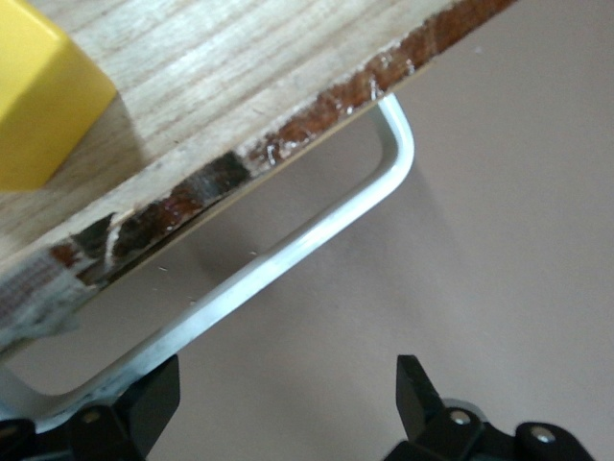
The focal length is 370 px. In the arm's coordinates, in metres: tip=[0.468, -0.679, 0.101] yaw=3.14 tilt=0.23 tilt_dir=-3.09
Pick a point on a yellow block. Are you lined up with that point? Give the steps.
Yellow block: pixel (54, 91)
Where the gripper would land: (261, 310)
Offset right in the image ≈ -0.066 m
Offset up in the image ≈ 0.106 m
Image right, in the arm's axes = (cos(yaw), sin(yaw)) = (cos(3.14), sin(3.14)) = (-1.000, 0.002)
Image up, in the arm's axes = (-sin(yaw), cos(yaw)) = (-0.002, -1.000)
Move = offset right × image right + offset up × image up = -0.066 × (-1.000, 0.002) + 0.106 × (-0.002, -1.000) = (0.066, -0.106) m
New position = tip + move = (0.468, -0.679) + (0.066, -0.106) = (0.534, -0.785) m
Length of the move = √(0.066² + (-0.106)²) = 0.125 m
Lined up (within 0.02 m)? 0.125 ≥ 0.02, so no
